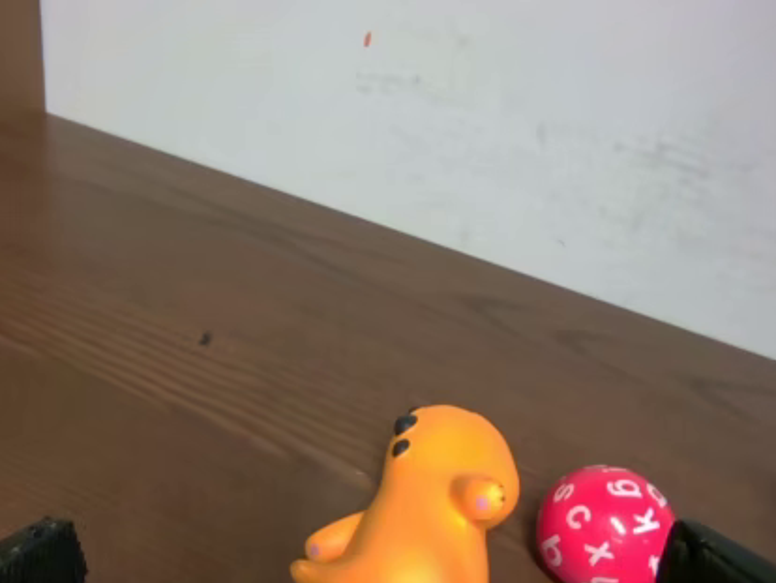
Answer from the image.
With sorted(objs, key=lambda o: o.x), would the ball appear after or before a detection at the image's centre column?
After.

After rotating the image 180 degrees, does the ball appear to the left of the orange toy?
Yes.

